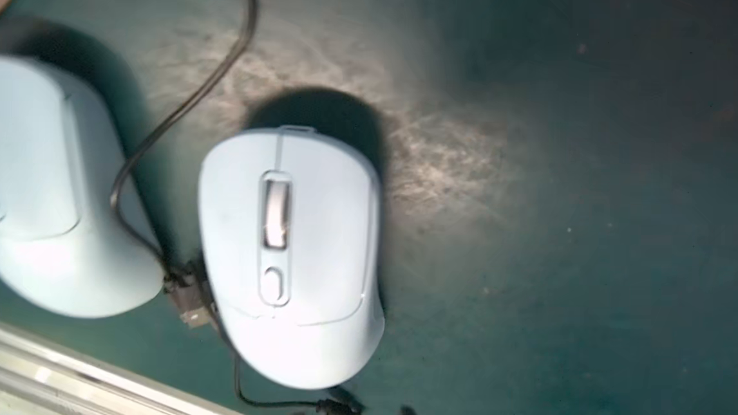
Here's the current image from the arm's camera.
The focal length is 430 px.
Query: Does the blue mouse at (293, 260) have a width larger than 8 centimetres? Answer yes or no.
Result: No
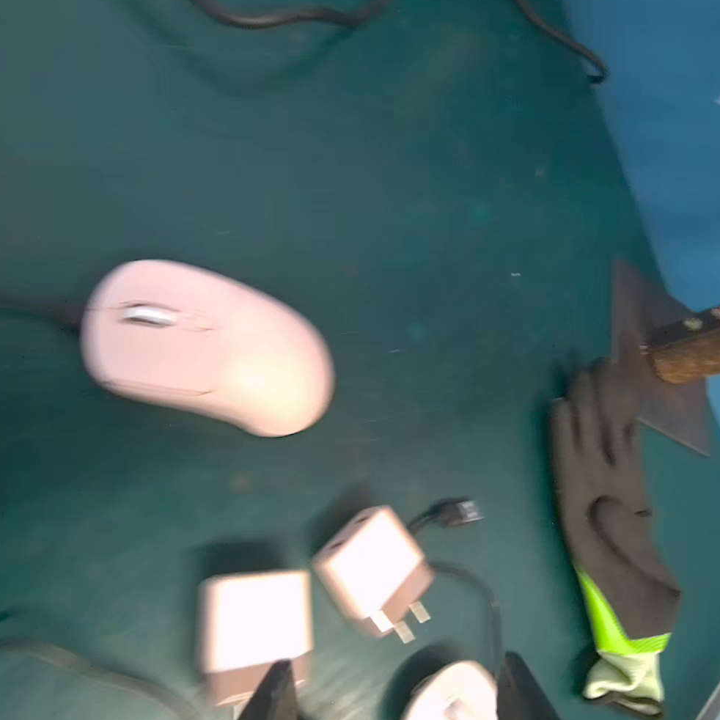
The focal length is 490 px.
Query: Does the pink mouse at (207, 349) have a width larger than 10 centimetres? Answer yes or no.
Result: No
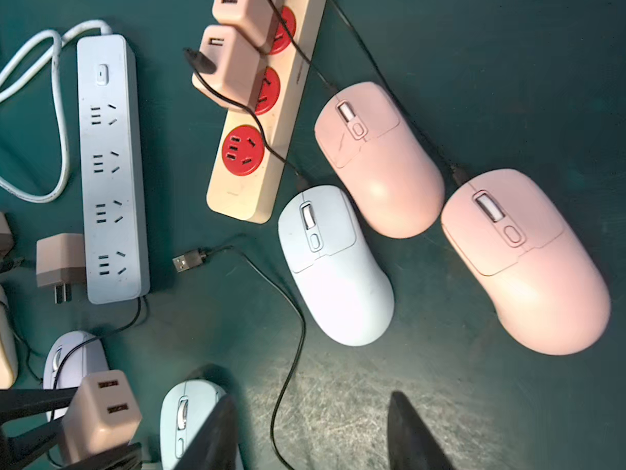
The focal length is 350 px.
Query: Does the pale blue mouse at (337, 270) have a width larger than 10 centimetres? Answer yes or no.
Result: No
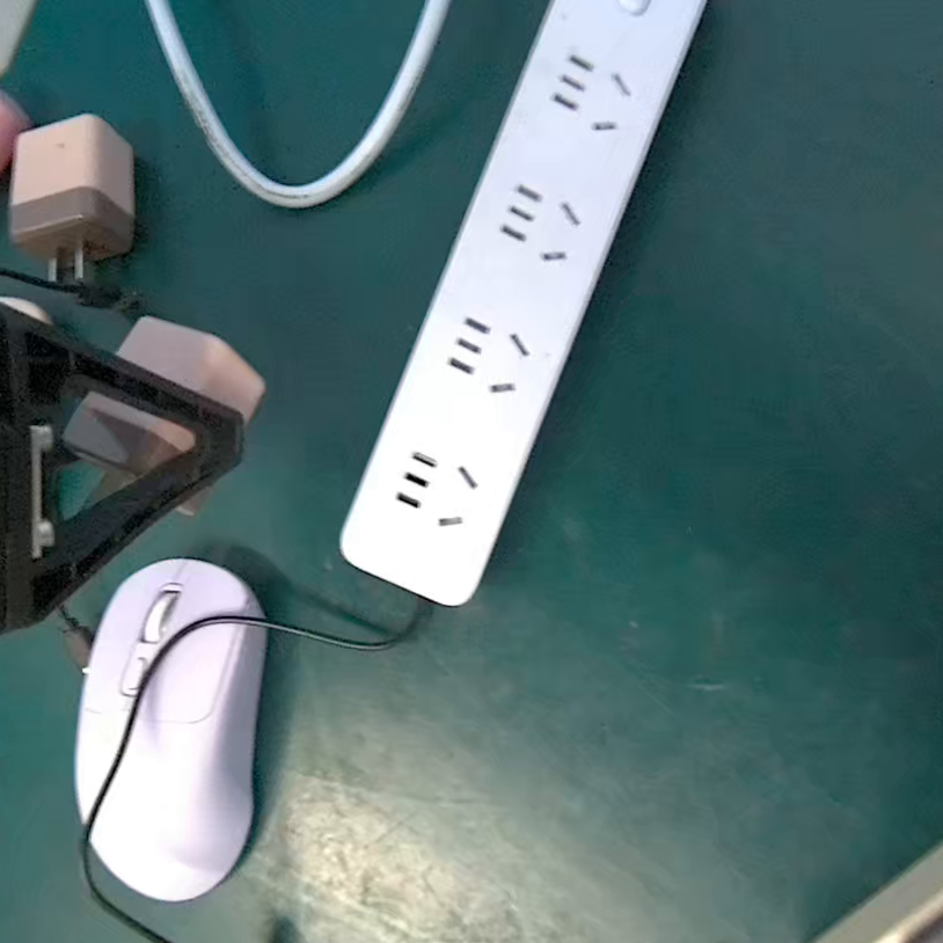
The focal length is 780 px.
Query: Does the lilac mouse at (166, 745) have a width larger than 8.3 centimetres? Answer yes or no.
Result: No
